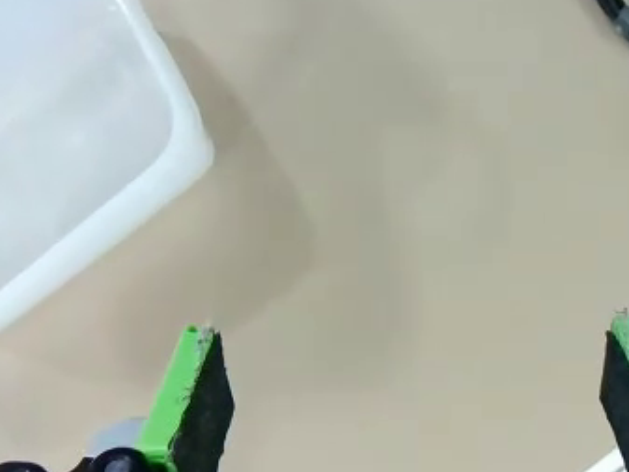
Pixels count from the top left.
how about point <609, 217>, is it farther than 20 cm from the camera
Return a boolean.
true
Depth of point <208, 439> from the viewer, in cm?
Point <208, 439> sits about 13.0 cm away.
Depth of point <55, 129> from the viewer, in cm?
Point <55, 129> sits about 54.0 cm away.
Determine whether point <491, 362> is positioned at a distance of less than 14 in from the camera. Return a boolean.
false
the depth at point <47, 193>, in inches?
Its depth is about 21.2 in.
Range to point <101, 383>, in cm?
Around 53.2 cm.
